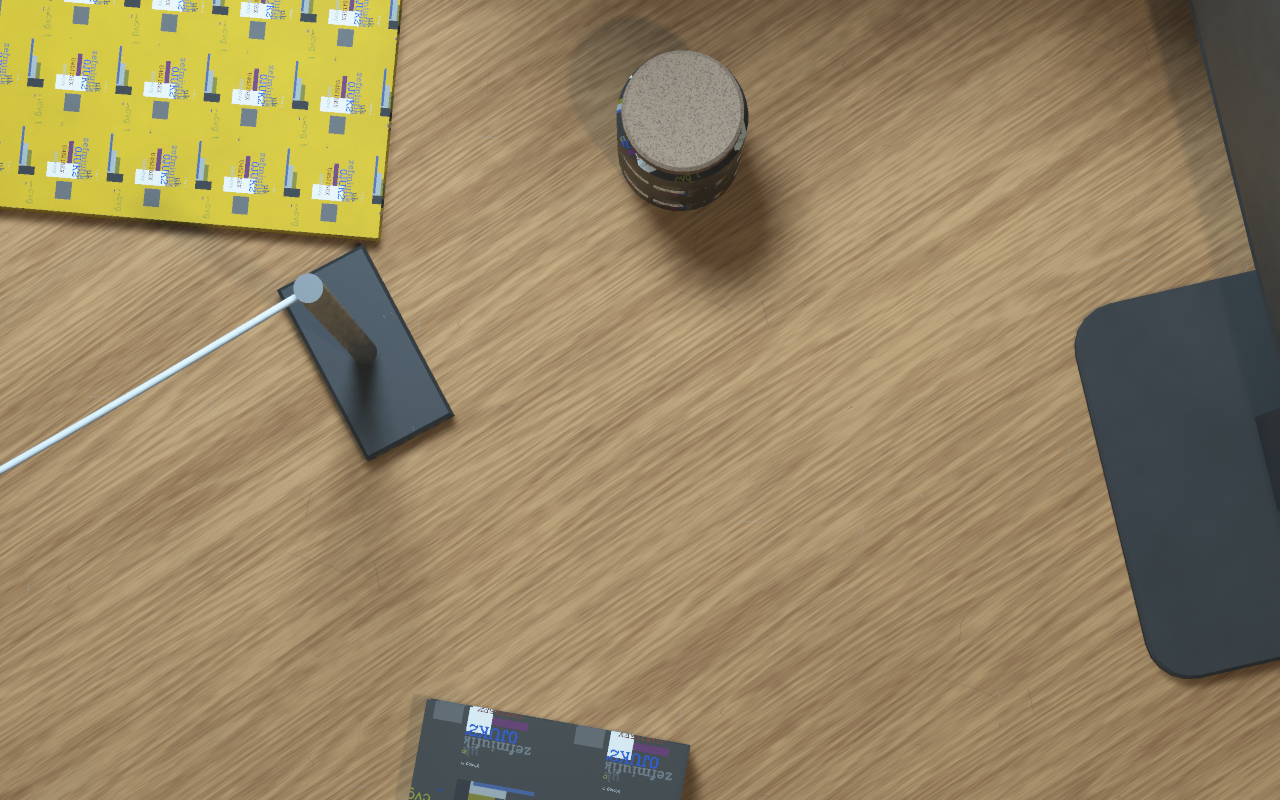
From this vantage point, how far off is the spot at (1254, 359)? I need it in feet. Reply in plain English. I'd say 5.9 feet.
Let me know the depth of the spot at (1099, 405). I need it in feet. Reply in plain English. Its depth is about 5.9 feet.
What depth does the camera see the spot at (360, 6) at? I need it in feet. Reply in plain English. Around 6.0 feet.
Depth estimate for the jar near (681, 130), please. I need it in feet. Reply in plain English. 5.6 feet.
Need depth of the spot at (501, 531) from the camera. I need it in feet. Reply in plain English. 6.0 feet, roughly.
